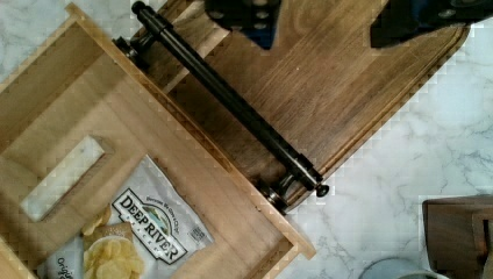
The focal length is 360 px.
Can I get the width of the small pale block at column 61, row 177? Answer: The breadth of the small pale block at column 61, row 177 is about 2.9 cm.
How long is the small pale block at column 61, row 177 at its longest point? Answer: At its longest, the small pale block at column 61, row 177 measures roughly 11.4 cm.
Give me the range from the camera to the black bar handle at column 227, row 97. Answer: The camera sees the black bar handle at column 227, row 97 at a depth of 39.7 cm.
Work out how far the small pale block at column 61, row 177 is from the cutting board at column 326, row 99. Answer: The small pale block at column 61, row 177 and the cutting board at column 326, row 99 are 33.4 cm apart.
